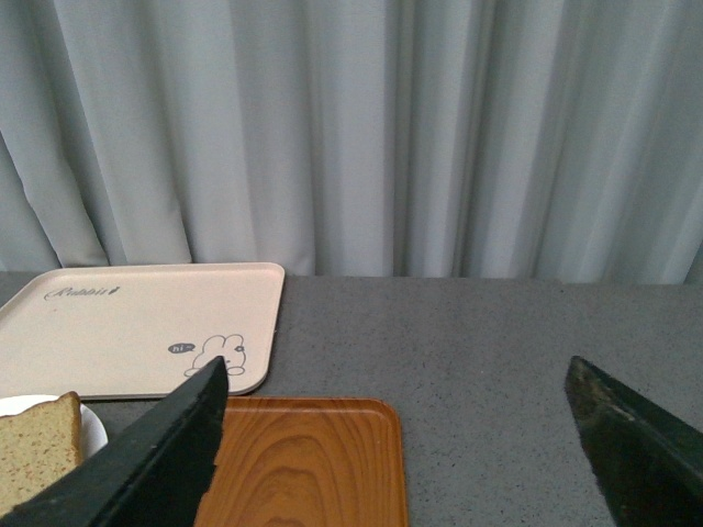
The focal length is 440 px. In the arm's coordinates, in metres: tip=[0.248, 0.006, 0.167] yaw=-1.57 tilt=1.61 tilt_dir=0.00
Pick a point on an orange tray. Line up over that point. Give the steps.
Orange tray: at (309, 461)
Going straight down, the gripper lands: below the picture
Error right in the picture ≈ -0.055 m
Error up in the picture ≈ 0.191 m
Picture right, in the arm's axes = (cos(yaw), sin(yaw)) = (cos(-1.57), sin(-1.57)) = (0.001, -1.000)
Picture up, in the arm's axes = (-sin(yaw), cos(yaw)) = (1.000, 0.001)
Move = error right × picture right + error up × picture up = -0.055 × (0.001, -1.000) + 0.191 × (1.000, 0.001) = (0.191, 0.055) m
Target = tip + move = (0.248, 0.006) + (0.191, 0.055) = (0.439, 0.061) m
Length of the move = √(0.191² + 0.055²) = 0.199 m
Lined up before moving (within 0.02 m)? 0.199 ≥ 0.02, so no
